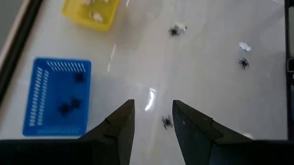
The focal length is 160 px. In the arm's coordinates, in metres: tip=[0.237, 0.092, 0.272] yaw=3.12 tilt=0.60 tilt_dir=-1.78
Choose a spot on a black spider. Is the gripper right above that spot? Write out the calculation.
Black spider: at (167, 121)
Where the gripper would land: (130, 114)
Error right in the picture ~ 0.091 m
Error up in the picture ~ -0.018 m
Picture right, in the arm's axes = (cos(yaw), sin(yaw)) = (cos(3.12), sin(3.12)) = (-1.000, 0.022)
Picture up, in the arm's axes = (-sin(yaw), cos(yaw)) = (-0.022, -1.000)
Move = error right * picture right + error up * picture up = 0.091 * (-1.000, 0.022) + (-0.018) * (-0.022, -1.000) = (-0.091, 0.020) m
Target = tip + move = (0.237, 0.092) + (-0.091, 0.020) = (0.146, 0.112) m
Length of the move = sqrt((-0.091)**2 + 0.020**2) = 0.093 m
Lined up (within 0.02 m)? 0.093 >= 0.02, so no
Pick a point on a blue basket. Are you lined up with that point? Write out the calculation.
Blue basket: at (41, 102)
Where the gripper would land: (130, 114)
Error right in the picture ~ -0.194 m
Error up in the picture ~ 0.025 m
Picture right, in the arm's axes = (cos(yaw), sin(yaw)) = (cos(3.12), sin(3.12)) = (-1.000, 0.022)
Picture up, in the arm's axes = (-sin(yaw), cos(yaw)) = (-0.022, -1.000)
Move = error right * picture right + error up * picture up = -0.194 * (-1.000, 0.022) + 0.025 * (-0.022, -1.000) = (0.193, -0.029) m
Target = tip + move = (0.237, 0.092) + (0.193, -0.029) = (0.430, 0.063) m
Length of the move = sqrt(0.193**2 + (-0.029)**2) = 0.195 m
Lined up (within 0.02 m)? 0.195 >= 0.02, so no
